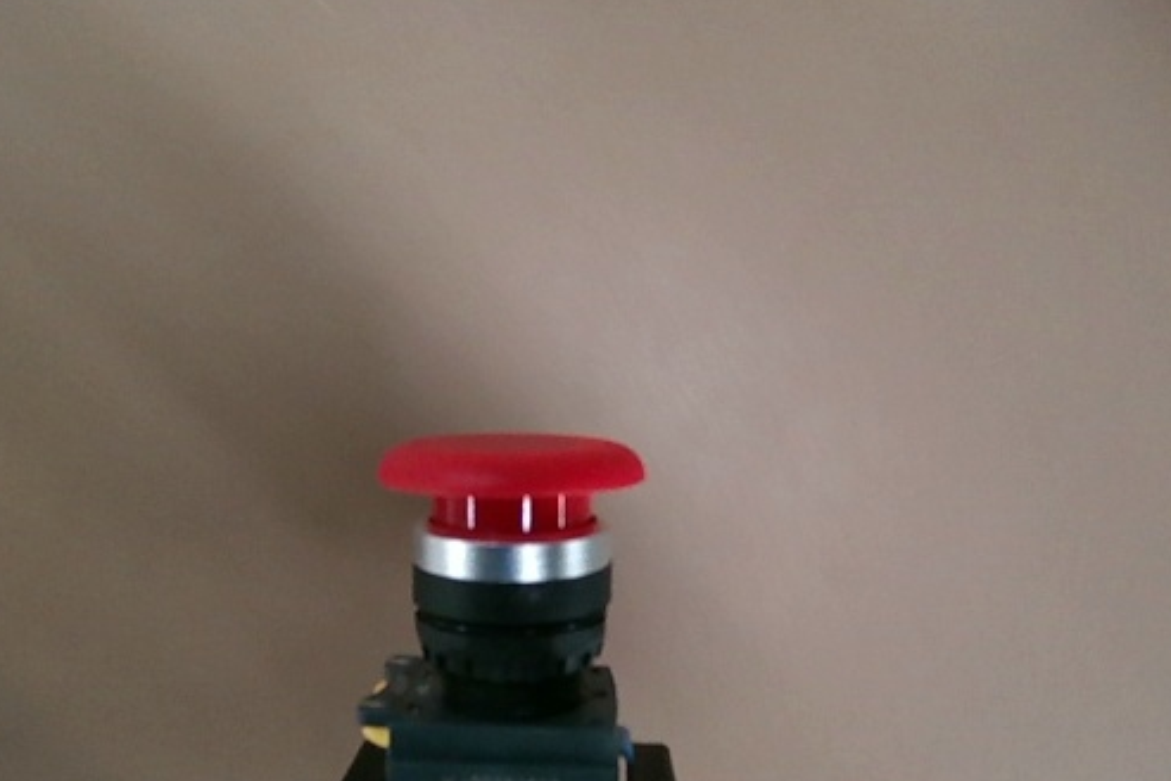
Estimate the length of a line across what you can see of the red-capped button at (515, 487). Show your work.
Real size ≈ 3.3 cm
Opposite edges: (390, 487), (621, 487)
Apparent size = 621 − 390 = 231 px
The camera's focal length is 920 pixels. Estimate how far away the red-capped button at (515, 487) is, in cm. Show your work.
Distance = focal length × real size / apparent size = 920 × 3.3 / 231 = 13.1 cm
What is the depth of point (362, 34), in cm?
31.3
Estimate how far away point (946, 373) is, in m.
0.333
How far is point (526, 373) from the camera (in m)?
0.327
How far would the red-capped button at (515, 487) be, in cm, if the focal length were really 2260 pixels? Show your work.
Distance = focal length × real size / apparent size = 2260 × 3.3 / 231 = 32.3 cm
